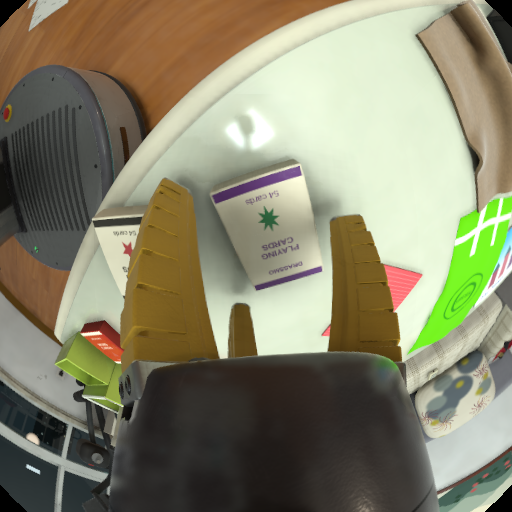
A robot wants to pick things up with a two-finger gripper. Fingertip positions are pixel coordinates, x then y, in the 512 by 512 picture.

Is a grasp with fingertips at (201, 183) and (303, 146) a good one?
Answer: No

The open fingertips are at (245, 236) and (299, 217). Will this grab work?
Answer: No

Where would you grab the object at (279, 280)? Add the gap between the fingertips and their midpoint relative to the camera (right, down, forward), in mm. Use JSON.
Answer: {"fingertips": [[222, 243], [323, 210]], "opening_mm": 82, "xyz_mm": [12, -22, 155]}

